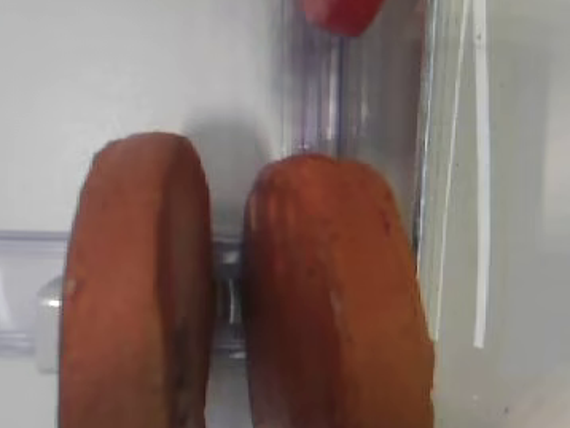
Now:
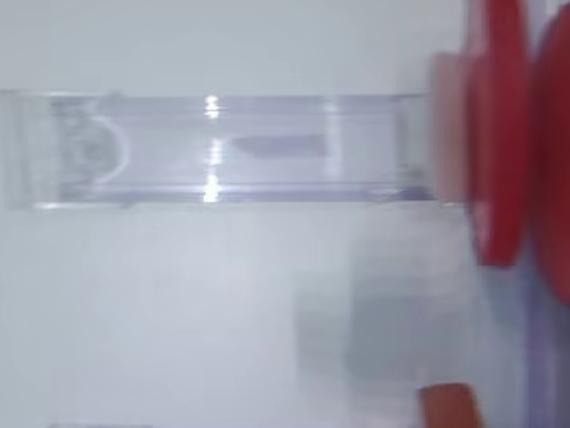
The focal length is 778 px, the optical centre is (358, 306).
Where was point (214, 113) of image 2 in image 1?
out of view
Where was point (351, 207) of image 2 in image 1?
out of view
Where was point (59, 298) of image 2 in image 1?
out of view
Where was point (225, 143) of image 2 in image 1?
out of view
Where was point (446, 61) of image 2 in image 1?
out of view
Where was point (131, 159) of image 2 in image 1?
out of view
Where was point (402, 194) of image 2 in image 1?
out of view
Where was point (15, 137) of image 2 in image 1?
out of view
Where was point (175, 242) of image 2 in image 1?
out of view
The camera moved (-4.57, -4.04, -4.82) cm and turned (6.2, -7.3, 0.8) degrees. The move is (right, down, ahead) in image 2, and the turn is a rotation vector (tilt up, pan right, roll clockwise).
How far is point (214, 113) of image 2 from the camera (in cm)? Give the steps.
In image 1: out of view, so can't triangulate
Estimated depth ≈ 25.7 cm
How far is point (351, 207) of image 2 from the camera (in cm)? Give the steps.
In image 1: out of view, so can't triangulate
Estimated depth ≈ 26.0 cm
